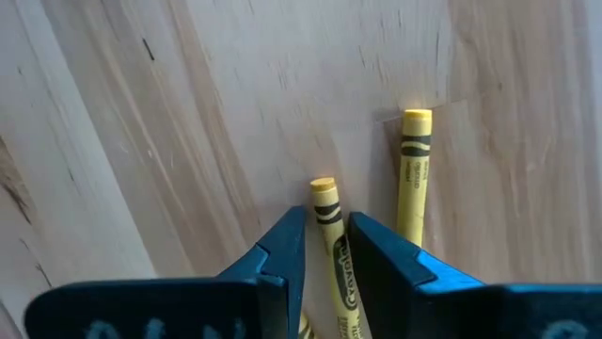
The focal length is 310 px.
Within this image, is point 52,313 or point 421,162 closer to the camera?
point 52,313

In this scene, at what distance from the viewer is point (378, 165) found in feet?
0.325

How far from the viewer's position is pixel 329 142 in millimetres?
99

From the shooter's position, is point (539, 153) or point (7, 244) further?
point (7, 244)

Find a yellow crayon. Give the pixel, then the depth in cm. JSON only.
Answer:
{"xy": [331, 241], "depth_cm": 10.4}

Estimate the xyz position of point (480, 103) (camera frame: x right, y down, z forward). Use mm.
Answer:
(52, -20, 90)

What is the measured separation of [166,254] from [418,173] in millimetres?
99

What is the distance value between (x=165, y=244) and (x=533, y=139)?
0.132m

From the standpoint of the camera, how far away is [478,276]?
0.104 meters

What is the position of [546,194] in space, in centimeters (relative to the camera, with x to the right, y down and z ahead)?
(7.5, 0.8, 9.4)

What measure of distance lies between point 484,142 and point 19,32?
0.159m

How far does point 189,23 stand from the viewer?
9.6 centimetres

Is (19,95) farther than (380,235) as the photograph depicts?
Yes

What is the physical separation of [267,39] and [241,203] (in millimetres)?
56

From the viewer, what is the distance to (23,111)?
0.112 metres

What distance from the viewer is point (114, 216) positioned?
0.389ft

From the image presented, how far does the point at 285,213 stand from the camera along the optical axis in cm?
10.8

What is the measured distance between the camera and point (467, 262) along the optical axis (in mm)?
103
